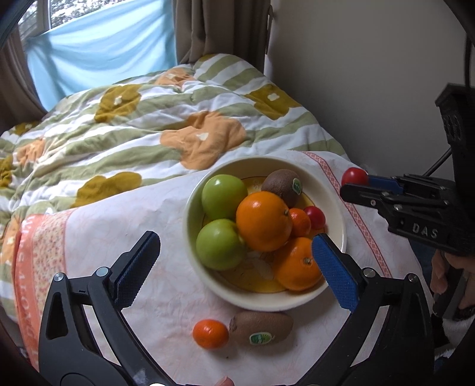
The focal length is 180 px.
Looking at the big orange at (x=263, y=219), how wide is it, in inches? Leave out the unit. 2.0
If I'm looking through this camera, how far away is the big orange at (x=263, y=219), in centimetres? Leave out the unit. 16.0
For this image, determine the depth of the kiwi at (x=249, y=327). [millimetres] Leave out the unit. 129
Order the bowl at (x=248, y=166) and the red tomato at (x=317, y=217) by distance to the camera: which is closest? red tomato
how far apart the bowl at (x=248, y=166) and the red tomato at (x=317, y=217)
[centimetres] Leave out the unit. 11.7
